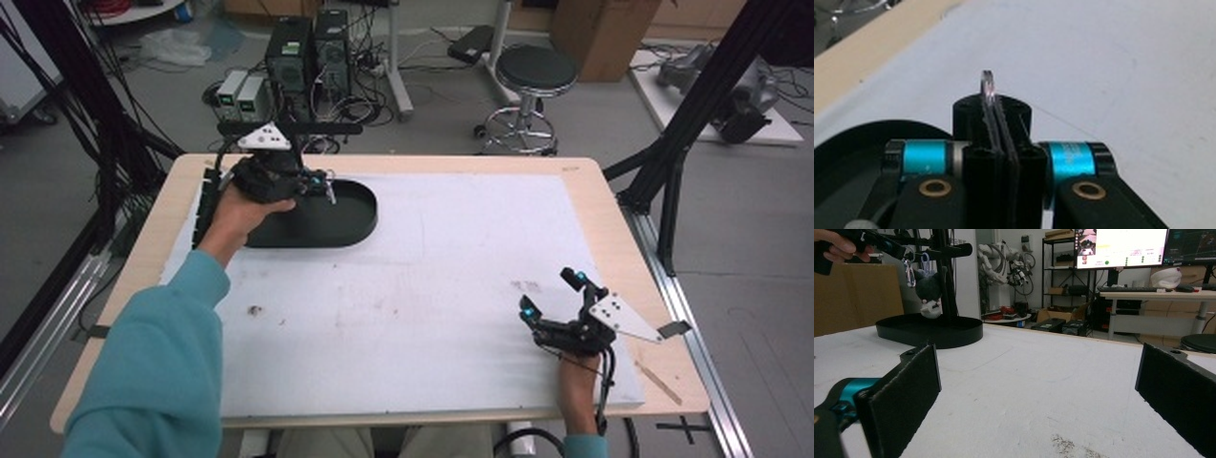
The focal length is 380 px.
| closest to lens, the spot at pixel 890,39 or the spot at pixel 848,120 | The spot at pixel 848,120. |
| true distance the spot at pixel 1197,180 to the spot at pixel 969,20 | 268 millimetres. |
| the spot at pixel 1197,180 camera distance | 322 millimetres. |
